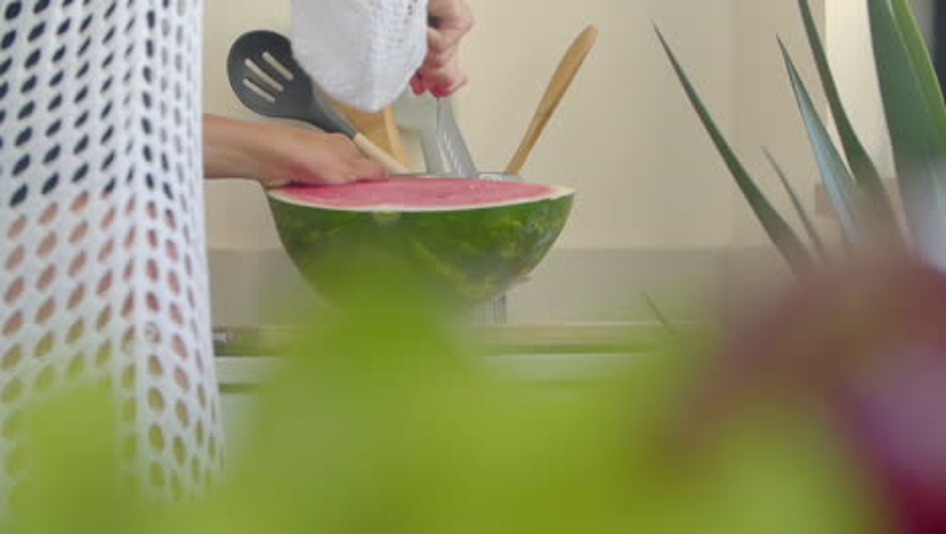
Q1. The watermelon half seen at column 419, row 233 — how long is it (feet)?
A1. roughly 0.6 feet

Q2. Who is nearer to the camera, the wooden spoon seen at column 554, row 96 or the watermelon half seen at column 419, row 233?
A2. the watermelon half

Q3. What's the spatial distance between the wooden spoon seen at column 554, row 96 and the black slotted spatula seen at column 290, row 90 (feet)?
A3. roughly 0.8 feet

